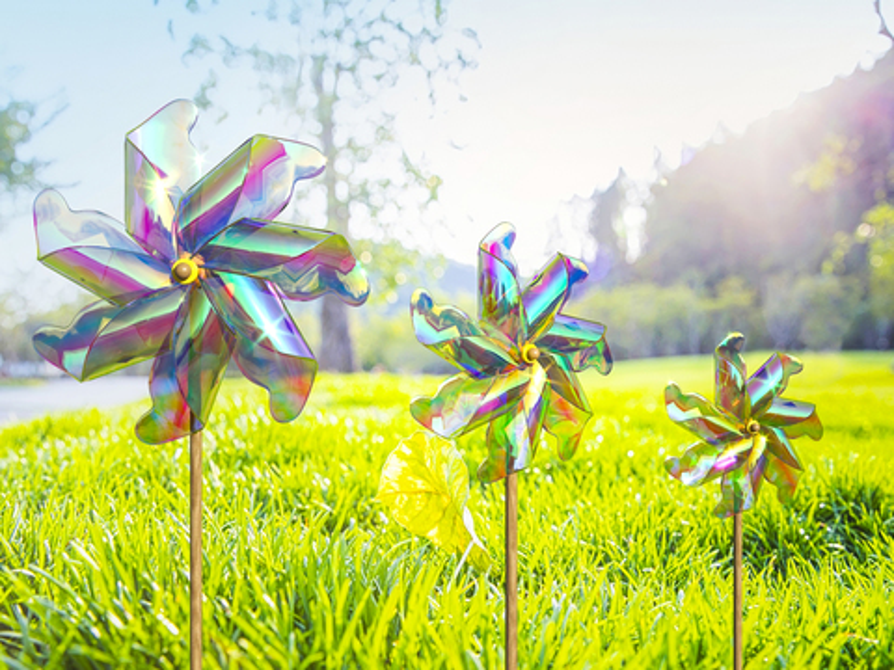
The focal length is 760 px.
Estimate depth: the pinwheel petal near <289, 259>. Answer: around 75.9 centimetres
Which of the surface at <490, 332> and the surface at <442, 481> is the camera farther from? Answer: the surface at <442, 481>
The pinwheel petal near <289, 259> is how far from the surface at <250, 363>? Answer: around 11.1 centimetres
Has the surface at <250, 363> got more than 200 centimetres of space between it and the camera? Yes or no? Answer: no
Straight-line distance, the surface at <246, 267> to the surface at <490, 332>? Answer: around 25.6 centimetres
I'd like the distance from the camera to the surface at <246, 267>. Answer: around 76.3 centimetres
